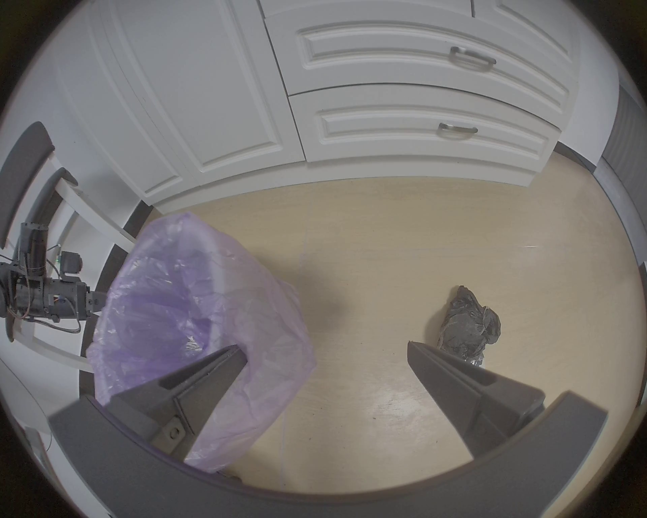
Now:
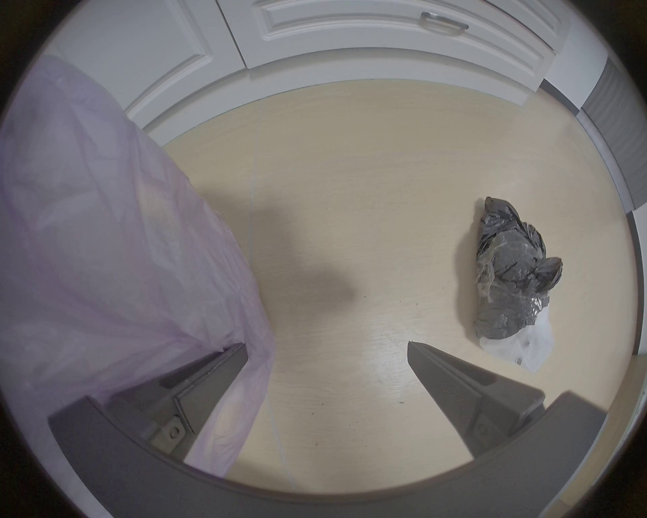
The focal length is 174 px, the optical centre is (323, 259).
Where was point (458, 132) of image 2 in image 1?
[453, 229]
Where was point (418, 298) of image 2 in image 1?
[394, 350]
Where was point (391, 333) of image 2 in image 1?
[373, 369]
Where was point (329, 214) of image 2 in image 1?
[348, 288]
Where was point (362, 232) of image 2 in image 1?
[366, 303]
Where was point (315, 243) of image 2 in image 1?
[336, 305]
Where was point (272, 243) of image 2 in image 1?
[309, 300]
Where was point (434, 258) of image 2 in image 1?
[410, 326]
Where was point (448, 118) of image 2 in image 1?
[448, 215]
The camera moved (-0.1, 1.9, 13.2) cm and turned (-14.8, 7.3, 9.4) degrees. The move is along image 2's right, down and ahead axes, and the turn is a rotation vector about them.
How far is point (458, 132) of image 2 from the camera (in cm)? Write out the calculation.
Match in image 1: (453, 229)
Lens distortion: too large to triangulate
Estimated depth ≈ 22.0 cm
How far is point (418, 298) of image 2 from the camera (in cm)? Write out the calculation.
Match in image 1: (394, 350)
Lens distortion: too large to triangulate
Estimated depth ≈ 17.4 cm
